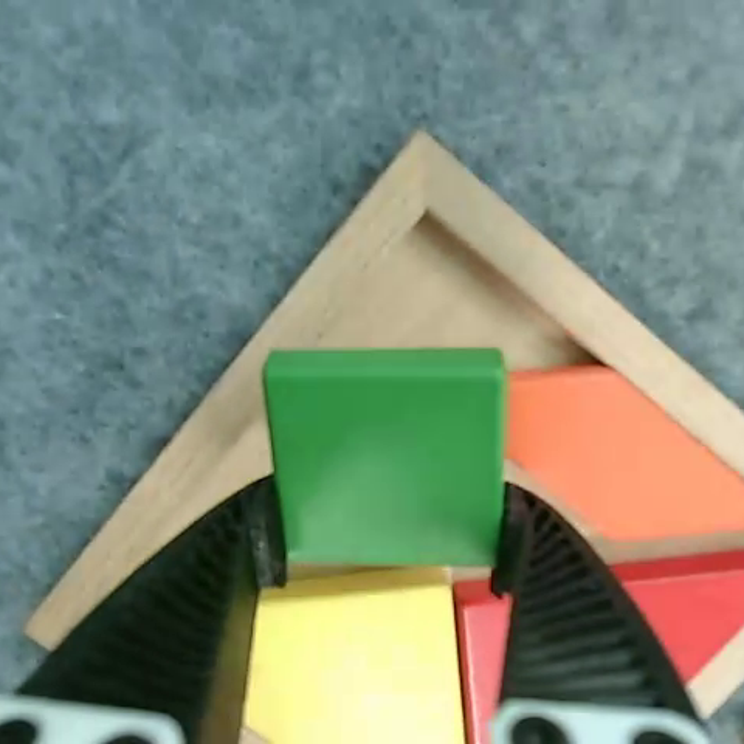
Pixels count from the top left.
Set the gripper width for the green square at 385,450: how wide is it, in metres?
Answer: 0.036 metres
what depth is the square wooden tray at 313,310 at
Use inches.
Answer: 4.9 inches
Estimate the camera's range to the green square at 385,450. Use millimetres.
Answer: 106 millimetres
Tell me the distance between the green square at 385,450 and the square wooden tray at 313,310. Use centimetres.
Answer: 3.2 centimetres
